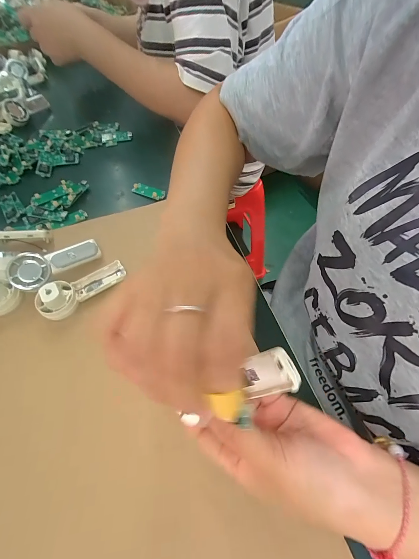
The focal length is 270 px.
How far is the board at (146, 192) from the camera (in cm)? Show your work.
Edges: (132, 187), (165, 197)
Physical span ≈ 5.0 cm
Span in the image = √((165 − 132)² + (197 − 187)²) = 34 px
Distance from the camera = focal length × physical span / span in the image = 270 × 5.0 / 34 = 39.7 cm
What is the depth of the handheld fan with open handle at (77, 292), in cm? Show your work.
Edges: (34, 305), (126, 274)
Physical span ≈ 10.3 cm
Span in the image = √((126 − 34)² + (305 − 274)²) = 97 px
Distance from the camera = focal length × physical span / span in the image = 270 × 10.3 / 97 = 28.7 cm
